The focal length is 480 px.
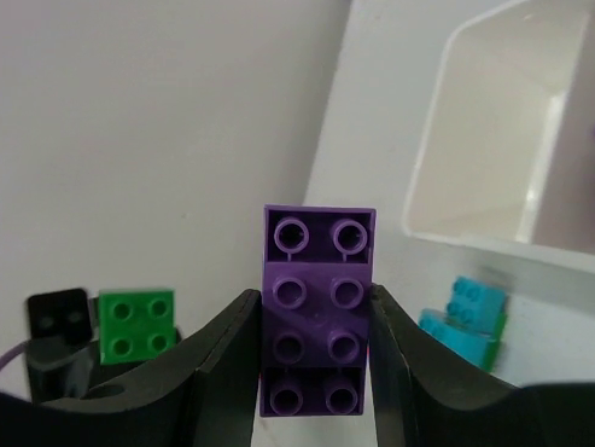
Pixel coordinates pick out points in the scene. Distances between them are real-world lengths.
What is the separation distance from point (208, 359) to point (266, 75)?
2.536ft

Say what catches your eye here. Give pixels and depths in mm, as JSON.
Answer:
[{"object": "long purple brick", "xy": [316, 311], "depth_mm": 136}]

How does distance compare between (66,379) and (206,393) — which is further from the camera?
(66,379)

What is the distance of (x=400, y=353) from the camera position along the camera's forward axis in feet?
0.29

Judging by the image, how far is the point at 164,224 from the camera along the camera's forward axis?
761 millimetres

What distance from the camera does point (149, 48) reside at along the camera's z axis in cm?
74.5

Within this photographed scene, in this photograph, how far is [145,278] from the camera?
0.75 m

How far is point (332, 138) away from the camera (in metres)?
0.72

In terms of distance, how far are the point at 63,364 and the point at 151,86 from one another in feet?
1.87

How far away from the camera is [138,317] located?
225 millimetres

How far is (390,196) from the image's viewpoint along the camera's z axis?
516 mm

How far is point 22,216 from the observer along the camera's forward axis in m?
0.69

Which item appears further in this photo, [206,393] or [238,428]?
[238,428]

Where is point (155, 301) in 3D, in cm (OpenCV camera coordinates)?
(-6.6, 3.6, 22.5)

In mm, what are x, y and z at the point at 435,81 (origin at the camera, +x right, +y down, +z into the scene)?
(143, -147, 487)

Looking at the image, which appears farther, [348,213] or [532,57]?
[532,57]

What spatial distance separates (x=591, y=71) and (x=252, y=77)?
2.072 ft

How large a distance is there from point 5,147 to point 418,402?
0.76 metres
